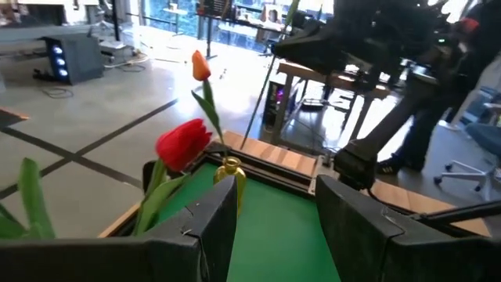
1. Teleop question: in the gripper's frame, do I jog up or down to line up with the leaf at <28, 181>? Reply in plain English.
Go down.
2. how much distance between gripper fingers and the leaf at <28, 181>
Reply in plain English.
19 centimetres in a straight line.
